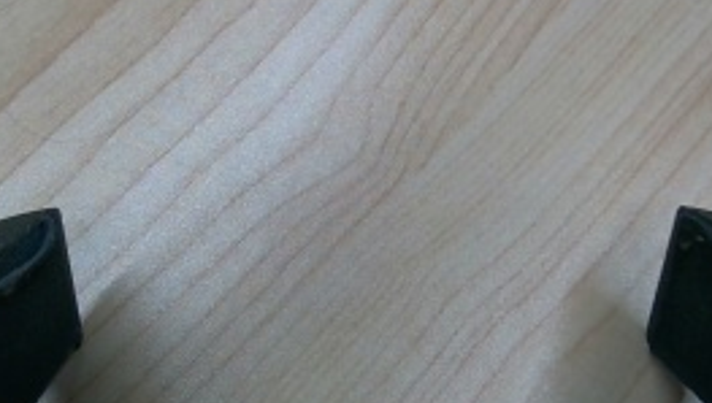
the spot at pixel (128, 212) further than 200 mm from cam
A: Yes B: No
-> B: No
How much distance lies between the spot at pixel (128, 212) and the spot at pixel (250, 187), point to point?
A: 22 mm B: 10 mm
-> A: 22 mm
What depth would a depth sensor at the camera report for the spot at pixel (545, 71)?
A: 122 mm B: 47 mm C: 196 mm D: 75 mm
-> A: 122 mm
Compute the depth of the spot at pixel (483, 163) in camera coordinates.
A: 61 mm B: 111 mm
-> B: 111 mm
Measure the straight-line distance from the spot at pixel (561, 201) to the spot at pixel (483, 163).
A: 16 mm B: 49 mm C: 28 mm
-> A: 16 mm
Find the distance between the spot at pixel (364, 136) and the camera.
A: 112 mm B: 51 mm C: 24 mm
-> A: 112 mm
